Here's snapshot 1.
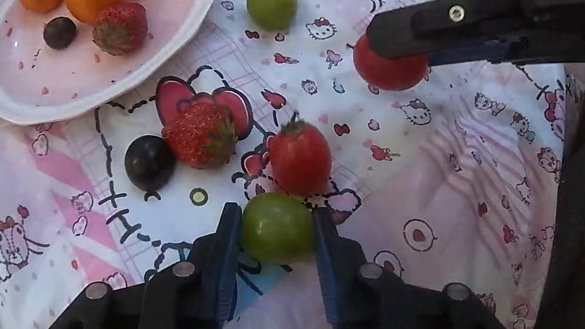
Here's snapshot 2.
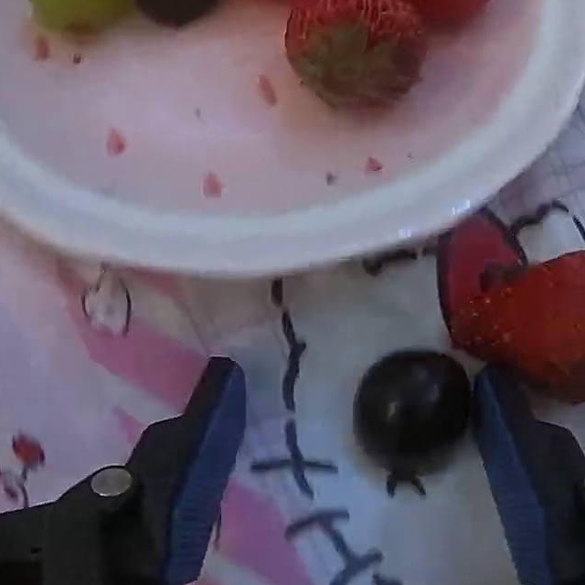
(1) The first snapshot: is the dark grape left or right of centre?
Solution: Left
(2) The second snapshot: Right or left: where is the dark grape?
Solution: Right
